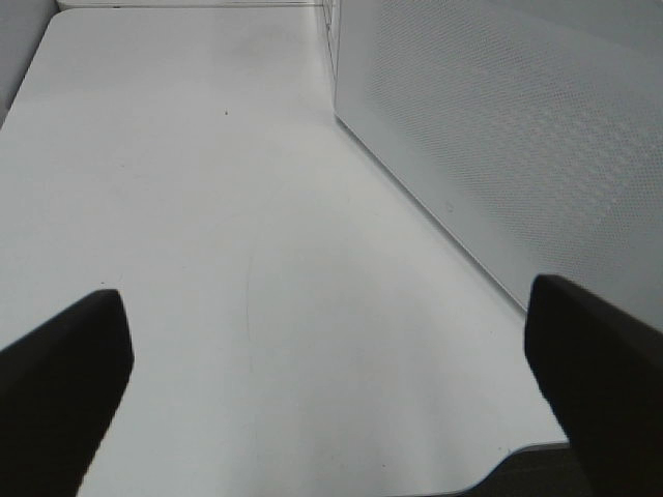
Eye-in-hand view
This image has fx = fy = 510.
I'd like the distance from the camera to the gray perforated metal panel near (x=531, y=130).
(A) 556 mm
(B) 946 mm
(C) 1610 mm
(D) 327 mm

D

